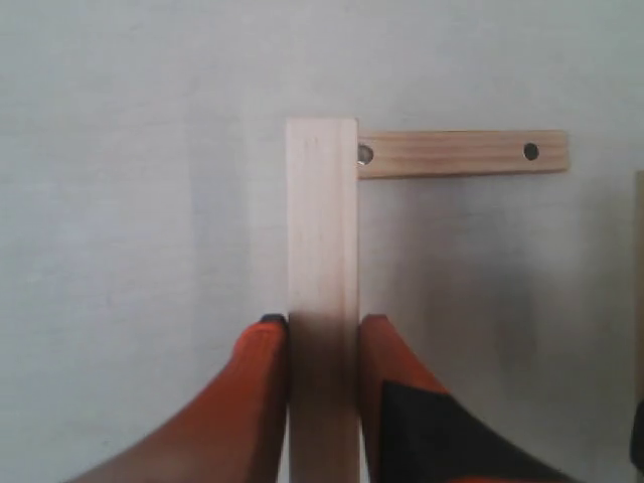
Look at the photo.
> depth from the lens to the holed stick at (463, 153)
I'd estimate 8.1 inches.
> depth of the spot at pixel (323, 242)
I'd estimate 4.3 inches.
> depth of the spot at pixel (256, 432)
I'd estimate 2.7 inches.
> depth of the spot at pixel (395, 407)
I'd estimate 3.0 inches.
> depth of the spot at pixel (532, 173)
I'd estimate 8.5 inches.
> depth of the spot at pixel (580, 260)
I'd estimate 8.6 inches.
